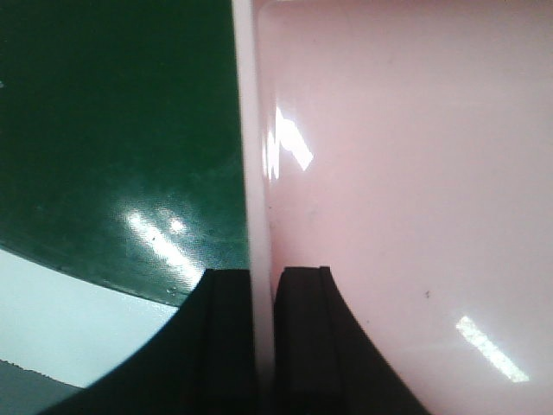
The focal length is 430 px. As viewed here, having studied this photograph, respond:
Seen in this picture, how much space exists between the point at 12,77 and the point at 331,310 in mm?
359

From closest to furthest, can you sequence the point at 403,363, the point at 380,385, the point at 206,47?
the point at 380,385, the point at 403,363, the point at 206,47

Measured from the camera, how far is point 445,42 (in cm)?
21.3

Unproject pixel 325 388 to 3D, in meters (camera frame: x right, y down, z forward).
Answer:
(0.009, 0.031, 0.067)

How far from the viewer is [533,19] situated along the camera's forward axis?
21.4 centimetres

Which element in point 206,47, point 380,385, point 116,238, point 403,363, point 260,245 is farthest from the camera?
point 206,47

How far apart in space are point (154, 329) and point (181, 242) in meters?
0.063

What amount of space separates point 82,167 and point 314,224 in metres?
0.206

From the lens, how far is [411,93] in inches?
8.40

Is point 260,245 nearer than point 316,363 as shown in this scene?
No

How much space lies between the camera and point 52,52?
14.05 inches

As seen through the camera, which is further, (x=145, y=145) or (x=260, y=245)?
(x=145, y=145)

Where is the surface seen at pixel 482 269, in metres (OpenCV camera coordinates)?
(0.105, 0.039, 0.211)

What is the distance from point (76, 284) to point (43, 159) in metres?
0.100

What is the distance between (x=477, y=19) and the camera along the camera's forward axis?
21.3 cm

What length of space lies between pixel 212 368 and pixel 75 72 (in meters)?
0.340

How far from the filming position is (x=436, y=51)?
213 mm

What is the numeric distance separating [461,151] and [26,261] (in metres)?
0.296

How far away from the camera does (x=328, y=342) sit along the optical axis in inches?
3.14

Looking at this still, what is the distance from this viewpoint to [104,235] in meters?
0.318

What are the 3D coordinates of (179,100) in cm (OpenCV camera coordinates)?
(-7.2, -7.2, 34.9)

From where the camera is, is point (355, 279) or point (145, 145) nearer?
point (355, 279)

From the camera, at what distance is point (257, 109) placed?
0.189m
